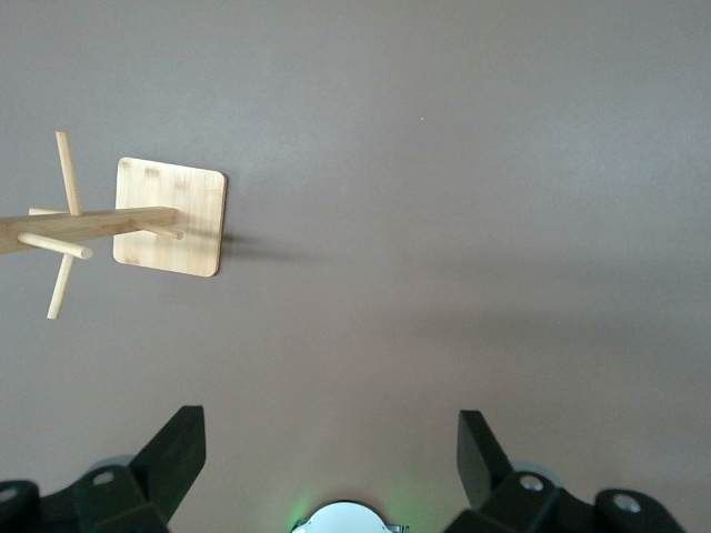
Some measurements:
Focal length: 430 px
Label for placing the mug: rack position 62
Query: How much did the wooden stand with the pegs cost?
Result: I can't tell the wooden stand's price from a photo.
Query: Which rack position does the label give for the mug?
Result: The label gives rack position 62 for the mug.
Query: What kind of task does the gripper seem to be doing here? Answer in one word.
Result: Reaching
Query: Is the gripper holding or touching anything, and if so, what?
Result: Nothing, it's empty
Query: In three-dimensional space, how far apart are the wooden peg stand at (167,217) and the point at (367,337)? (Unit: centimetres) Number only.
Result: 34.5
